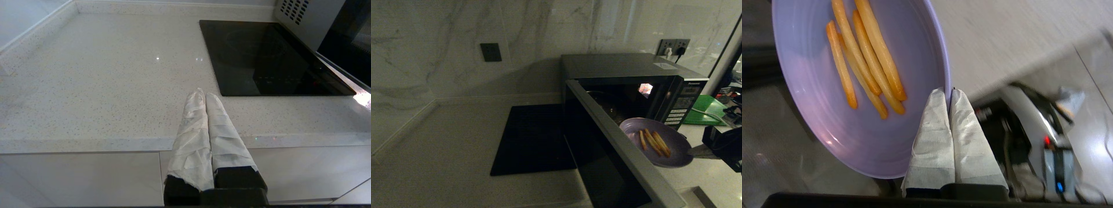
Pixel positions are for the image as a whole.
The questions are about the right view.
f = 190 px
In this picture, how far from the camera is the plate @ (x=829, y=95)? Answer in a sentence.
It's about 0.207 metres away.
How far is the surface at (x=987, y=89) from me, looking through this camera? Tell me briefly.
0.244 metres or so.
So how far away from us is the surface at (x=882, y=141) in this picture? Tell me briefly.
Looks like 0.188 metres.
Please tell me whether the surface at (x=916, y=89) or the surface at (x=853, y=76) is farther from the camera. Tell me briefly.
The surface at (x=853, y=76), I'd say.
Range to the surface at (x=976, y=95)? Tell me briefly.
Approximately 0.254 metres.
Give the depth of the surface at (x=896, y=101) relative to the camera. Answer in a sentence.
It's about 0.177 metres away.
